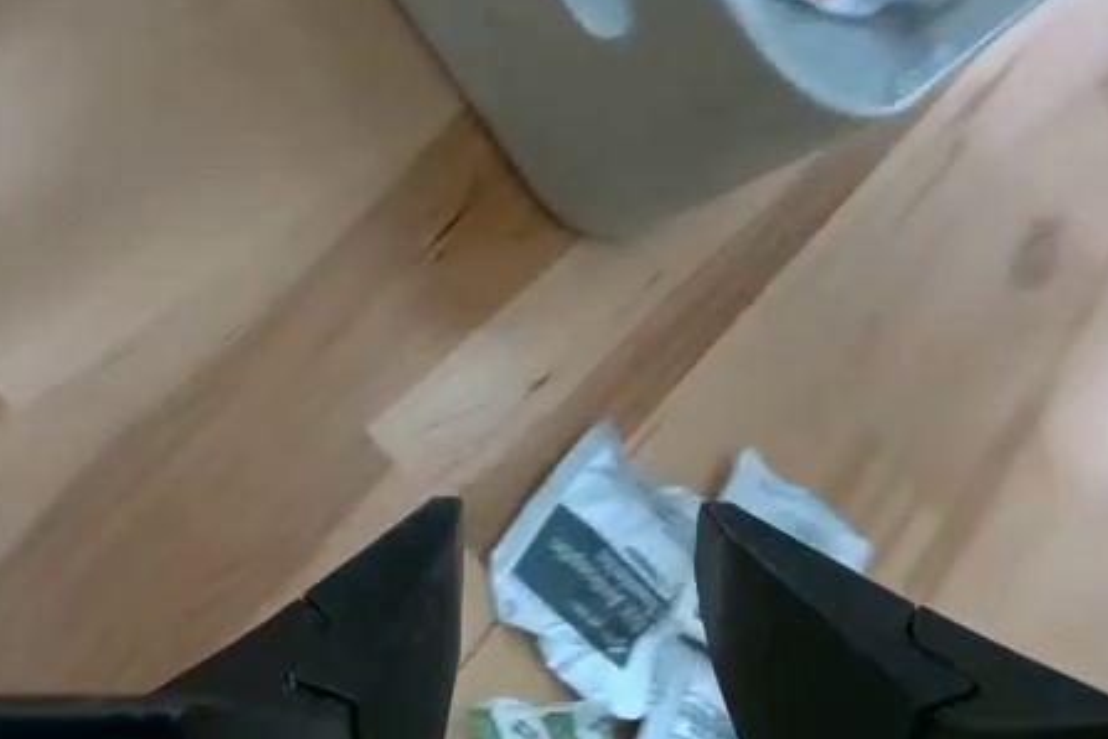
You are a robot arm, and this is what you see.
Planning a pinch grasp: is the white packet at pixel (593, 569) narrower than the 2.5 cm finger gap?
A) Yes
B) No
B
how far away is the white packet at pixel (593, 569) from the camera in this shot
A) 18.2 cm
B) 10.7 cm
A
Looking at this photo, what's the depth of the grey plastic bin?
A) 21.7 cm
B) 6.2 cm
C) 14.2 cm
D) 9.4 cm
C
